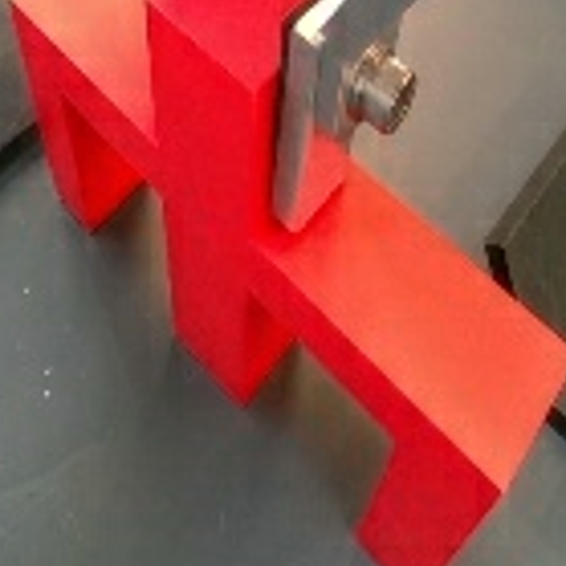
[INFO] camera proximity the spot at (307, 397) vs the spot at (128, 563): the spot at (128, 563)
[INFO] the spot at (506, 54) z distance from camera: 10.8 inches
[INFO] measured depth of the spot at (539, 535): 7.5 inches
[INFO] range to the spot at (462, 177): 9.6 inches
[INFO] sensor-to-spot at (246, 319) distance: 6.9 inches
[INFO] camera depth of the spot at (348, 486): 7.5 inches
